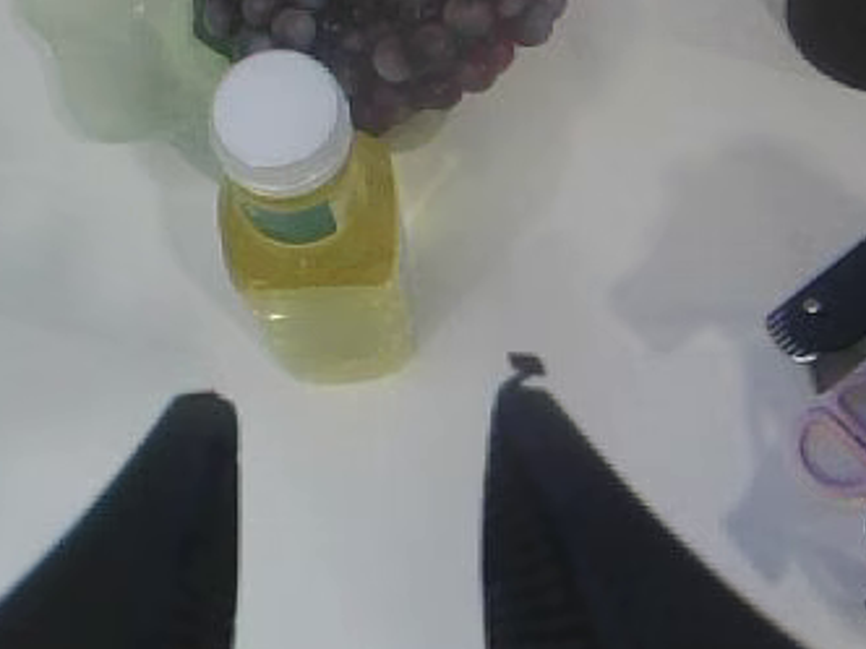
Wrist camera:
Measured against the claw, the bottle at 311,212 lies left.
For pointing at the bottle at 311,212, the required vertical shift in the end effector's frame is down.
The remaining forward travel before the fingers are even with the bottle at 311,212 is 10 inches.
